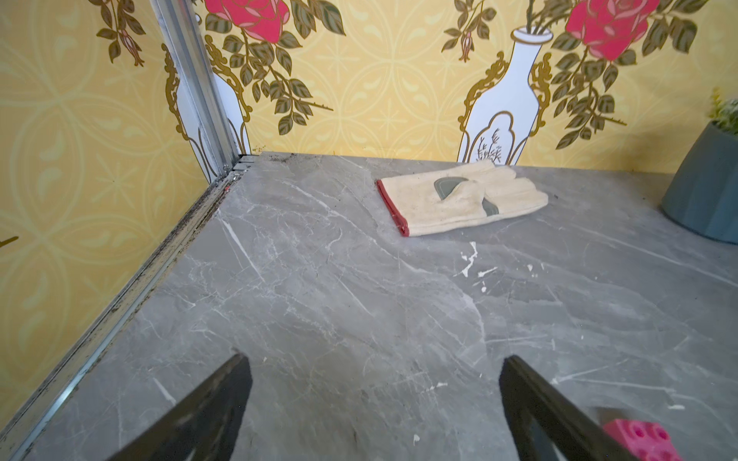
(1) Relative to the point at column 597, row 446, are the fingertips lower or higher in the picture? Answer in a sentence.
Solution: The fingertips are higher in the picture.
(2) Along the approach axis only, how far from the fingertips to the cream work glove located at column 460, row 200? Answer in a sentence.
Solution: Looking down the gripper's axis, the fingertips are behind the cream work glove located at column 460, row 200 by 29.4 cm.
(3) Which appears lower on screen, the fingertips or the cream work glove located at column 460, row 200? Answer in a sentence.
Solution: The fingertips are lower in the photo.
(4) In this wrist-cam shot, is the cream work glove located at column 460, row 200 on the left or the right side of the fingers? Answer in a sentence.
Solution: The cream work glove located at column 460, row 200 is positioned to the gripper's right.
